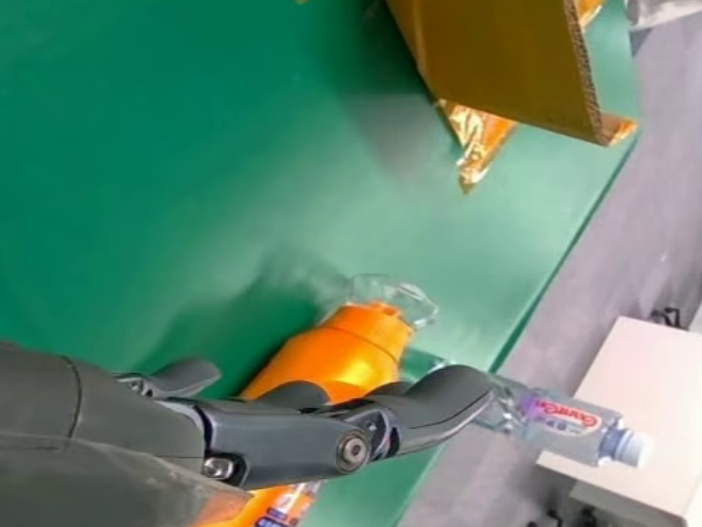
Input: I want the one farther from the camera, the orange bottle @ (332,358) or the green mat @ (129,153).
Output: The orange bottle.
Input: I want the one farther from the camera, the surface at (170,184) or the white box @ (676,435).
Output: The white box @ (676,435).
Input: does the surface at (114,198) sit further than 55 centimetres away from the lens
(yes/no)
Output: No.
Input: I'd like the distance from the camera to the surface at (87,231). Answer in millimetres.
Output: 258 millimetres.
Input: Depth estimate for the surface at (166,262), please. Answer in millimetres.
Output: 295 millimetres.
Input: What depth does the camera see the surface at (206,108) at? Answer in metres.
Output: 0.293 metres.
